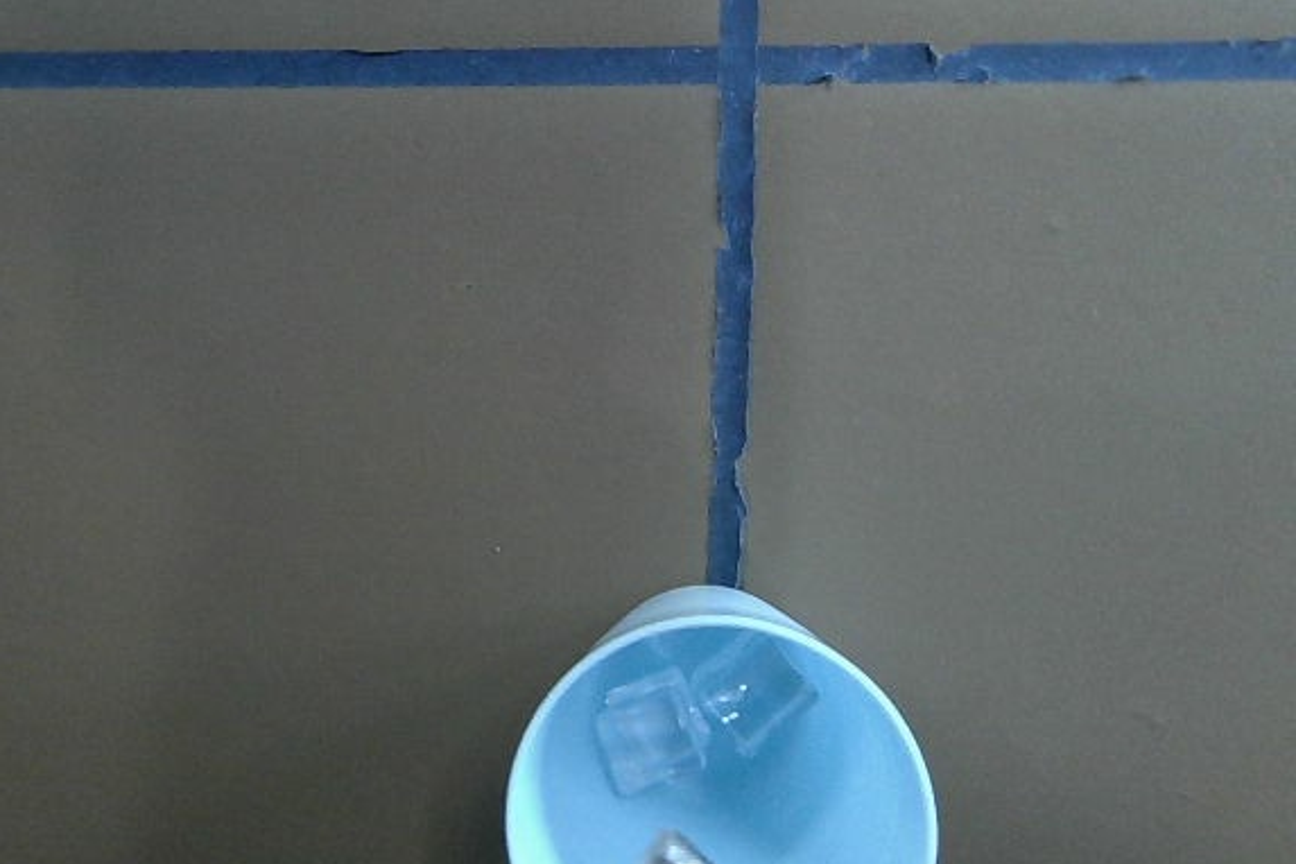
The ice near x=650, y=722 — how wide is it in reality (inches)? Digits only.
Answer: 1.0
